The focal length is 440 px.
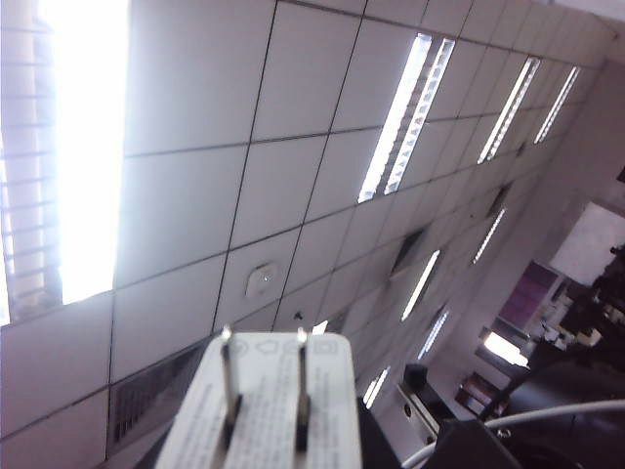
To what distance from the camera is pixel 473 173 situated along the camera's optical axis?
463.5 cm

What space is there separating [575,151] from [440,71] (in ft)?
16.331

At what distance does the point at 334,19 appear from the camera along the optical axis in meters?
1.974

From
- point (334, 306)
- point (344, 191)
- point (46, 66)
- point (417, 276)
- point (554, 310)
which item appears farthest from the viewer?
point (554, 310)

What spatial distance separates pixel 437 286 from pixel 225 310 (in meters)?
3.953

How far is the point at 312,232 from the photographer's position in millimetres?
2795

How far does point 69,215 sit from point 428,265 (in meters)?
4.203

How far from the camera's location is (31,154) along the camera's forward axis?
130.9cm

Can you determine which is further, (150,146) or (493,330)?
(493,330)

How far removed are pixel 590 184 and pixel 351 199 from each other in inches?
214.67

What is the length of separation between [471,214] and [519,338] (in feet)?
9.650

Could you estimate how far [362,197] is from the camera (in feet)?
10.098

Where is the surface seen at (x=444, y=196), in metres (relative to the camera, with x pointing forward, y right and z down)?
(4.359, 1.240, -0.355)

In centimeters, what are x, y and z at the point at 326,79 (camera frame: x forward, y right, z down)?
(214.3, 4.0, -73.9)

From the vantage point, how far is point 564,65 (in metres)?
5.114

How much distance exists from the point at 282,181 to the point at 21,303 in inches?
48.84

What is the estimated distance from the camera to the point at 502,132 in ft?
15.152

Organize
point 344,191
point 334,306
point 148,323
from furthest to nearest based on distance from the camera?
point 334,306, point 344,191, point 148,323

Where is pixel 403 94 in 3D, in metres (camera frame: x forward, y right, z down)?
(2.790, 0.536, -0.870)

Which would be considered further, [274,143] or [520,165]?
[520,165]

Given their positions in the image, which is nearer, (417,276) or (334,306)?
(334,306)

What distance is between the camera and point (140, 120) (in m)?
1.516

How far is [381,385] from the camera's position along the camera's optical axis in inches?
246.67
